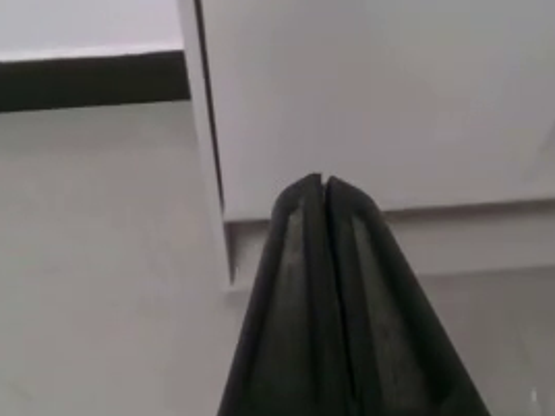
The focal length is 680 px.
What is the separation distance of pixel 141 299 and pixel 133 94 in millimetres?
225

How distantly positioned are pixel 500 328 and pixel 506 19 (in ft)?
1.024

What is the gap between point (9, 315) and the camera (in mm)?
591

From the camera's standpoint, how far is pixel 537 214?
0.632m

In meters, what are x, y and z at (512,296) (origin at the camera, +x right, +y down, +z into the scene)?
(0.212, 0.080, 0.611)

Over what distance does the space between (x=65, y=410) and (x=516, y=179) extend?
0.399m

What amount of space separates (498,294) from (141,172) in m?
0.358

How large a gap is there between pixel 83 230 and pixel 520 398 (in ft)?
1.366

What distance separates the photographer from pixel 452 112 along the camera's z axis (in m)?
0.430

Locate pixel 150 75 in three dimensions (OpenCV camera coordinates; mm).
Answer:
(-129, -134, 686)

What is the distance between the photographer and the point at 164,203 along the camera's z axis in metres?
0.655

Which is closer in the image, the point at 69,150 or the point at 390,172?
the point at 390,172

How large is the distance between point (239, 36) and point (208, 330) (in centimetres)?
30.3

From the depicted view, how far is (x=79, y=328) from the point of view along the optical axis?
58.6cm

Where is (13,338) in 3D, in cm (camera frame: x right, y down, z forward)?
(-22.9, 11.3, 57.9)

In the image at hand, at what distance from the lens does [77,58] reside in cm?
66.3

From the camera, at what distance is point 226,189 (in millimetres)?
471

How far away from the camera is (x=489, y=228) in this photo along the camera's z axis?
62.5 cm

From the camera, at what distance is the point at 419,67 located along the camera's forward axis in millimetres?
395

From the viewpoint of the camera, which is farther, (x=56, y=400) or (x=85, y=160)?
(x=85, y=160)
